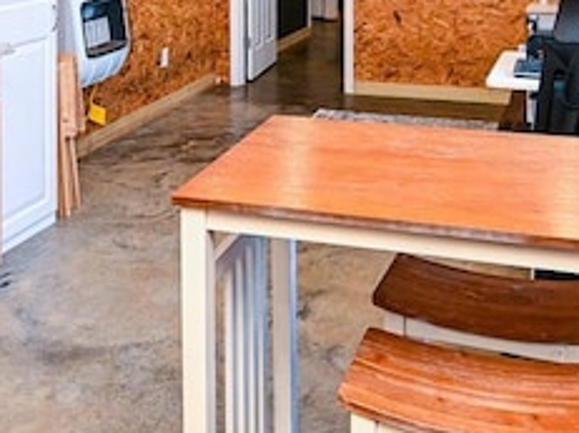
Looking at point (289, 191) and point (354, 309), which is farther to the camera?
point (354, 309)

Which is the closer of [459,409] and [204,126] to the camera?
[459,409]

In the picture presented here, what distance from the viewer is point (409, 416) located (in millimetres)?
1756

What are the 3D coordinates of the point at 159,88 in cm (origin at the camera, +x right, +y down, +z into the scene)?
(-85, -83, 728)

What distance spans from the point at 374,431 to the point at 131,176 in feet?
13.4

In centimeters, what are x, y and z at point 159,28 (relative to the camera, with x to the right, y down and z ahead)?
(-84, -122, 722)

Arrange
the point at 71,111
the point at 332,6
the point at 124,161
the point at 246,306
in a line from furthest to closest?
the point at 332,6
the point at 124,161
the point at 71,111
the point at 246,306

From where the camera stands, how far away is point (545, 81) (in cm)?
338

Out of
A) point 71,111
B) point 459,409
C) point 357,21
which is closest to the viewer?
point 459,409

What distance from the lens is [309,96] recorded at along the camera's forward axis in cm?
808

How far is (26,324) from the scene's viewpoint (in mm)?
3683

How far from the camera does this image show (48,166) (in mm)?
4758

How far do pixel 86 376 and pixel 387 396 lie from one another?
1.68 metres

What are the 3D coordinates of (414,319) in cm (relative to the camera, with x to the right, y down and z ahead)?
(23, 19, 223)

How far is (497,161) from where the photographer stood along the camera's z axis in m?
2.18

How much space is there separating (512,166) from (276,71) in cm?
721

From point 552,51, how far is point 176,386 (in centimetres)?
144

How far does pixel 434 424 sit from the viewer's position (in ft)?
5.72

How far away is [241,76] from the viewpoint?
27.6 feet

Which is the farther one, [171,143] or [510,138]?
[171,143]

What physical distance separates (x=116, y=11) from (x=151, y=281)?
7.14ft

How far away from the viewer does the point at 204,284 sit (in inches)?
74.3

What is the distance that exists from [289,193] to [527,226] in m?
0.37
